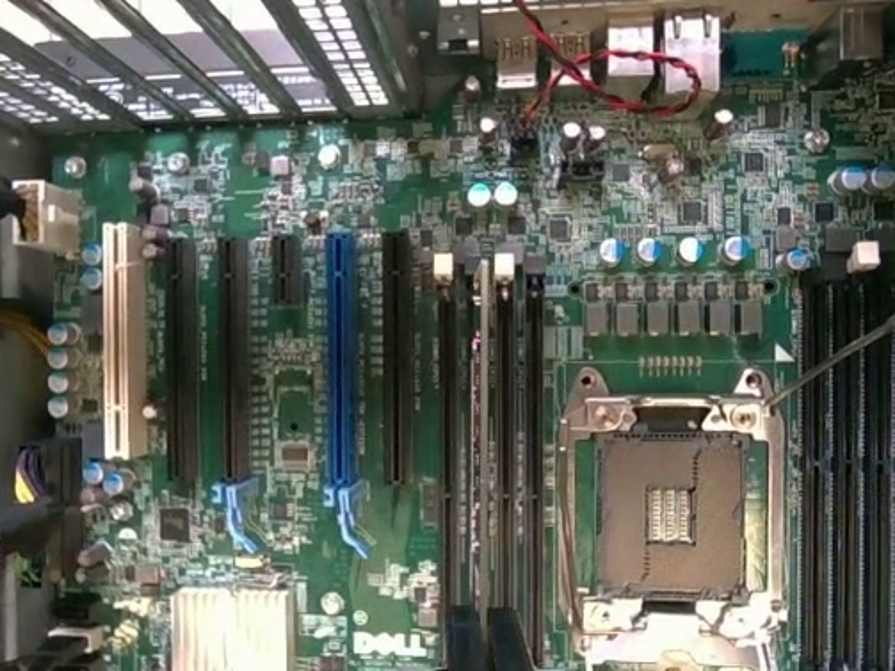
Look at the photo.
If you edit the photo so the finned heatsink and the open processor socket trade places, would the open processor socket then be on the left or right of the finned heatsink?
left

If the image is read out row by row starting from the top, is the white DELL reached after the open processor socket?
yes

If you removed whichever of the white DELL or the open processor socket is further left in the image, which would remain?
the open processor socket

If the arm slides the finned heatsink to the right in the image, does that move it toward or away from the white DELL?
toward

